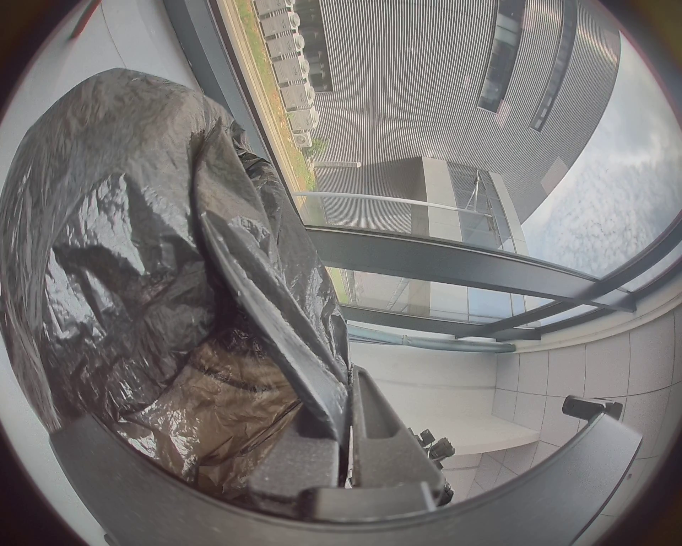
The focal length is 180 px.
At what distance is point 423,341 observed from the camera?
7.864 ft

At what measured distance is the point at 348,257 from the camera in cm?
74.7
